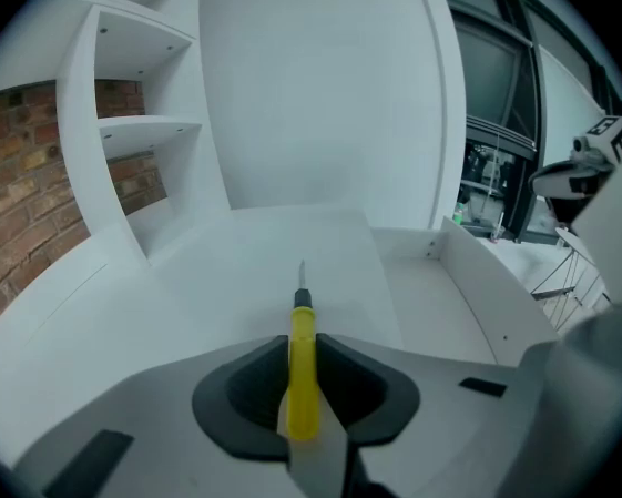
- Distance from point (414, 197) to the yellow-handled screwdriver at (301, 356)?
- approximately 30.5 inches
- Let me know the depth of the yellow-handled screwdriver at (301, 356).
- approximately 3.7 inches
- Let me know the depth of point (399, 288).
- approximately 12.4 inches
- Please tell me whether point (383, 162) or point (449, 303) is farther from the camera.
- point (383, 162)
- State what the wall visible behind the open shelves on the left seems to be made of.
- It seems to be made of bricks.
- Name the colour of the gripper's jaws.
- Black
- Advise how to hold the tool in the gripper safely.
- Grip the handle, avoid the tip
